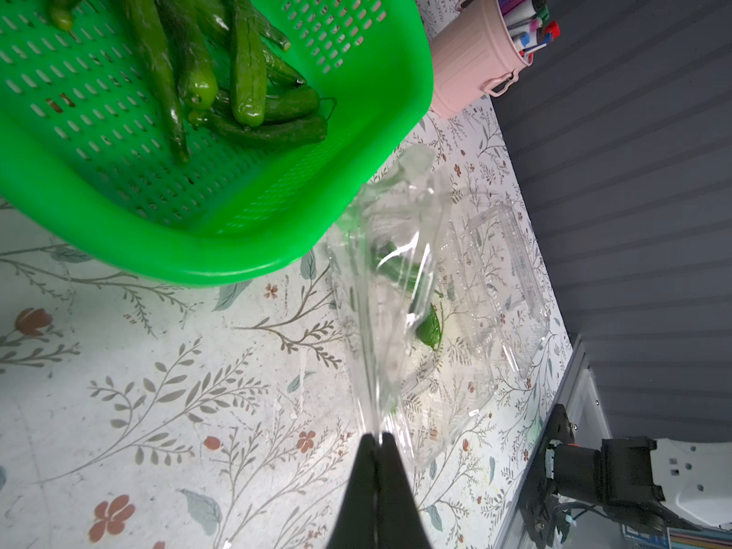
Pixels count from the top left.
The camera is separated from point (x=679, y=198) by 484 mm.
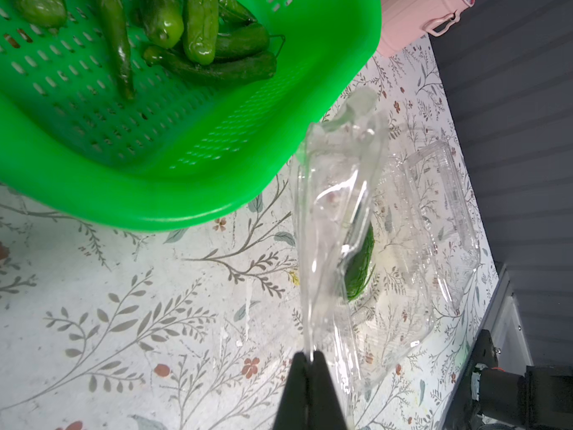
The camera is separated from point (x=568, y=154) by 476 mm.
